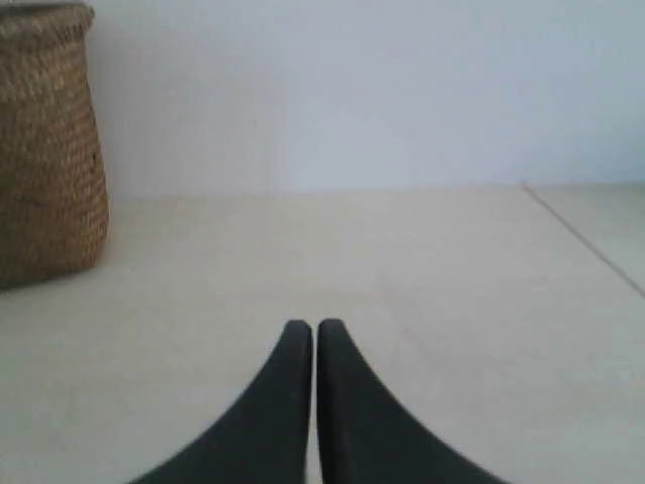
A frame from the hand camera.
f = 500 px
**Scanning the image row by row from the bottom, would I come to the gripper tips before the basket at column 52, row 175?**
Yes.

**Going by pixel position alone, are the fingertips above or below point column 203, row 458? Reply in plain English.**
The fingertips appear above point column 203, row 458 in the image.

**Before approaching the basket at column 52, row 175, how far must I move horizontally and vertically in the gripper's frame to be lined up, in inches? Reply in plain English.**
Aligning the claw with the basket at column 52, row 175 in the tool frame takes 9.5 inches to the left and 2.0 inches down.

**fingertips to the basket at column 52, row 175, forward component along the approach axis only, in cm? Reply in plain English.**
Ignoring sideways offset, the basket at column 52, row 175 is ahead of the fingertips along the gripper's axis by 34.6 centimetres.

